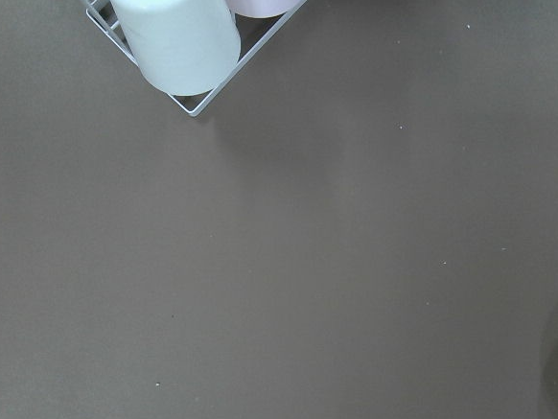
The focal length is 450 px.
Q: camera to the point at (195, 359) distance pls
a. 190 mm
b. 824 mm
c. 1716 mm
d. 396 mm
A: d.
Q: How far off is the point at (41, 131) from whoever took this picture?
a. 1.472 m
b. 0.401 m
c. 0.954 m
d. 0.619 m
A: b.
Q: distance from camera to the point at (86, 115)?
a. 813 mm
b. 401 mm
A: b.
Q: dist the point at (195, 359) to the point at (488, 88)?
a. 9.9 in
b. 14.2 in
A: b.
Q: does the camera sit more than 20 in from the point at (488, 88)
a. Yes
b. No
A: b.
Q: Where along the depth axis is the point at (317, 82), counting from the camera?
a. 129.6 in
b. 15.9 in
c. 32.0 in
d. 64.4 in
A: b.
